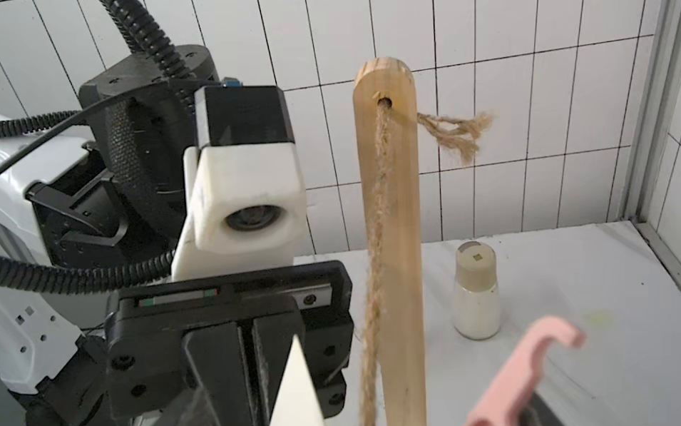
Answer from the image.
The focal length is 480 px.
what is distance of point <203, 185> to the camera
Give it in cm.
Measured from the camera, point <203, 185> is 13.8 centimetres away.
Determine the distance from point <203, 185> to point <382, 8>. Give it in cm.
The distance from point <203, 185> to point <382, 8> is 52.5 centimetres.
Estimate the distance that separates point <244, 103> and point <189, 337>. Give it in cm.
The segment joining point <244, 103> and point <189, 337> has a length of 8.1 centimetres.
Which object has the greater depth, point <272, 403> or point <12, 92>?
Comparing how far point <272, 403> and point <12, 92> are from the camera, the farther is point <12, 92>.
For this image, determine the depth of point <244, 103>. Give it in cm.
The estimated depth of point <244, 103> from the camera is 15.1 centimetres.
Find out if point <382, 8> is farther than 34 centimetres from the camera
(yes/no)
Yes
Kindly provide the distance between point <272, 403> and point <12, 92>. Give it in cm.
Going straight from point <272, 403> to point <12, 92> covers 68.8 centimetres.
